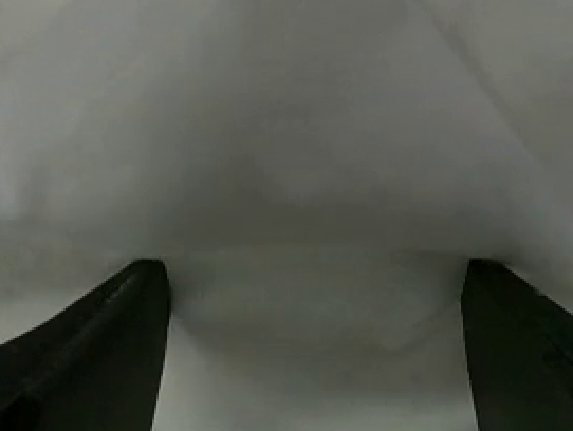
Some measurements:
Input: From the camera's point of view, which is nearer: the surface at column 5, row 286 or the surface at column 531, row 311?
Output: The surface at column 531, row 311 is nearer the lens.
Input: Is the surface at column 225, row 197 nearer than 9 cm to the camera or not? Yes or no?
Output: No.
Input: At what distance from the camera does the surface at column 379, row 17 appear?
Output: Around 13.1 cm.
Input: Camera distance of the surface at column 383, row 127?
Output: Close to 13.4 cm.
Input: Roughly how far is the surface at column 379, row 17 from the surface at column 5, row 286 in the actual scene?
Output: roughly 8.3 cm
Input: Does the surface at column 193, row 220 appear closer to the camera than the surface at column 117, row 305 in this picture? Yes or no?
Output: No.
Input: Could you tell me how far apart the surface at column 531, row 311 and the surface at column 117, row 305 really are?
Output: About 5.8 cm.
